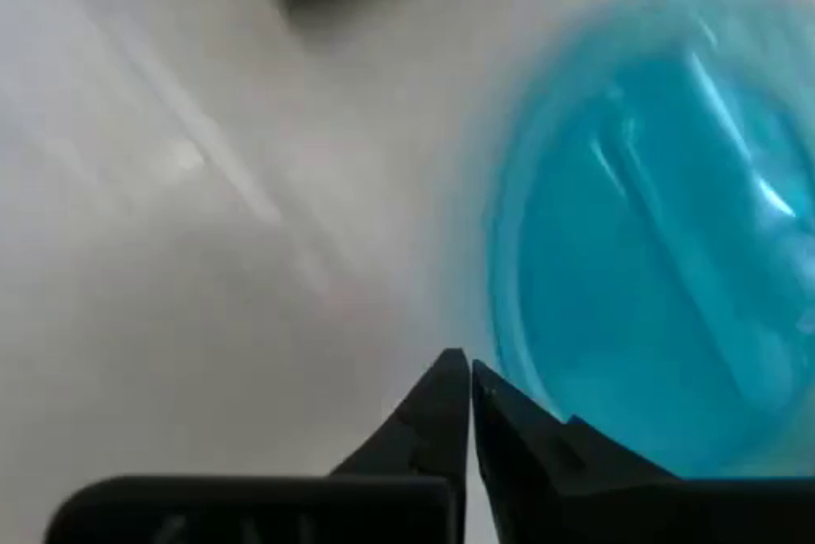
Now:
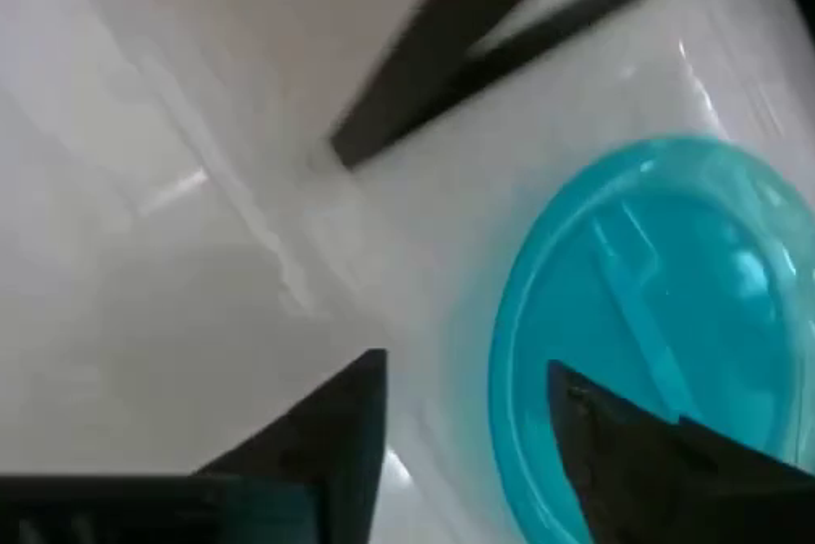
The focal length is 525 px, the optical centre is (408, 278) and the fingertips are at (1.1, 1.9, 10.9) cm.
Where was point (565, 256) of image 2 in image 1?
[558, 170]
